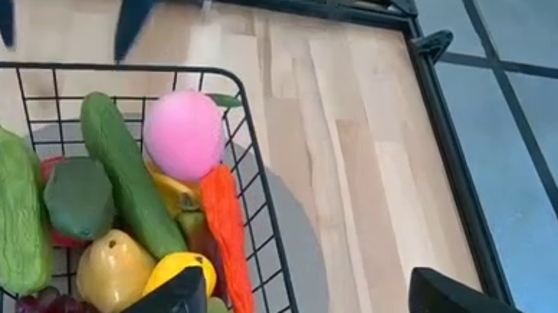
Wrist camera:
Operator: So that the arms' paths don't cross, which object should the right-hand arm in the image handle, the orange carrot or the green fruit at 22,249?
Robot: The orange carrot
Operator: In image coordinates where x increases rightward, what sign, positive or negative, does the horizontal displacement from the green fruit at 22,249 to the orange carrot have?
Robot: Positive
